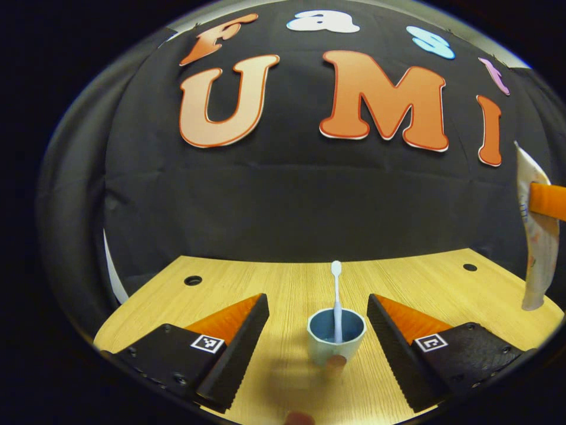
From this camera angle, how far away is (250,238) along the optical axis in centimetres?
57.4

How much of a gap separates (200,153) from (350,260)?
23.55 inches

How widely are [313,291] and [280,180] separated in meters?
0.344

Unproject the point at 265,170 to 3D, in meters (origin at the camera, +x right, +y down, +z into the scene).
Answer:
(-0.049, -0.128, 0.496)

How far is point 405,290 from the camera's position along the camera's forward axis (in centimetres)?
37.5

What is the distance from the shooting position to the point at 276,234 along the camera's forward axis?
56.0 centimetres

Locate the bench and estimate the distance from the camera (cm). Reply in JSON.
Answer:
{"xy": [270, 283], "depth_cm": 48.9}

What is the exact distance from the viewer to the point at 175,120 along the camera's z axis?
47.3 centimetres

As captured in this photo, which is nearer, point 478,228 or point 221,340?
point 221,340

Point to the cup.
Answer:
[335, 340]

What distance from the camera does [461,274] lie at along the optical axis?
0.357 meters

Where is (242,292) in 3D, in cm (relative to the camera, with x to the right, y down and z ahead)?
(-11.5, 23.4, 44.8)

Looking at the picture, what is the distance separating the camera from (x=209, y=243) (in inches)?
23.57

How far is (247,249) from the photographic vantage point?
1.934 feet

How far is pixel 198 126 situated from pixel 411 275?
807 mm

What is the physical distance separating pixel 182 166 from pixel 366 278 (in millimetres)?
668

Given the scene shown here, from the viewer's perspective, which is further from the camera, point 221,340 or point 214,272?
point 214,272

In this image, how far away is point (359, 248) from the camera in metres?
0.544
